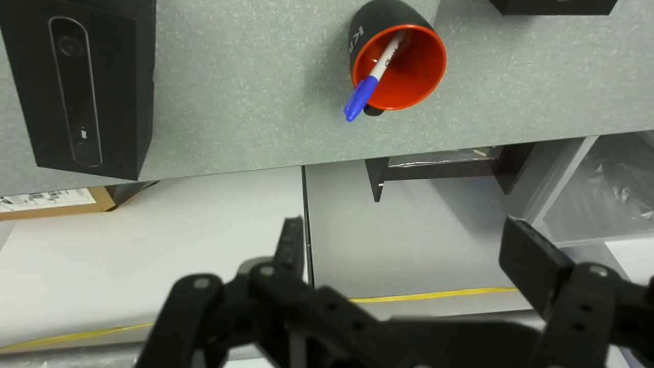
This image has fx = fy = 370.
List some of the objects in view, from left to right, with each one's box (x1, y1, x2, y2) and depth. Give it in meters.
1. black box: [0, 0, 156, 180], 0.338 m
2. cardboard box: [0, 181, 158, 221], 0.796 m
3. blue and white marker: [343, 30, 406, 122], 0.363 m
4. black and red mug: [348, 0, 447, 116], 0.396 m

